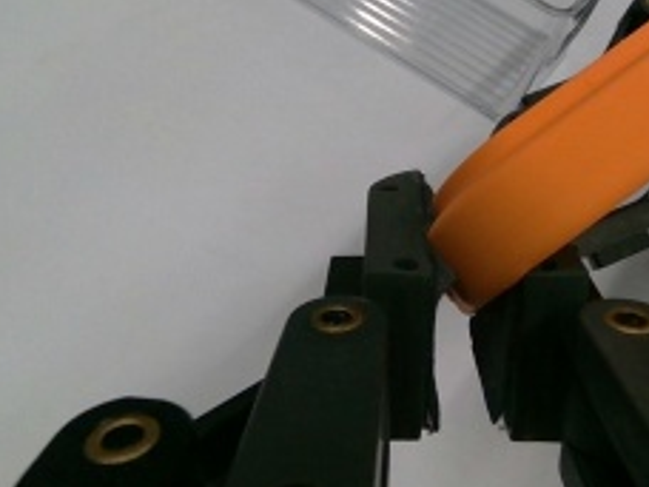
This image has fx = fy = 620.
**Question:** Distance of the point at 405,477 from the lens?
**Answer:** Maybe 21.7 cm.

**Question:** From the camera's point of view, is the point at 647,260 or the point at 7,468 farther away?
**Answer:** The point at 647,260, I'd say.

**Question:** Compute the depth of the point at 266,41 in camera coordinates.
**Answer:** I'd say 33.6 cm.

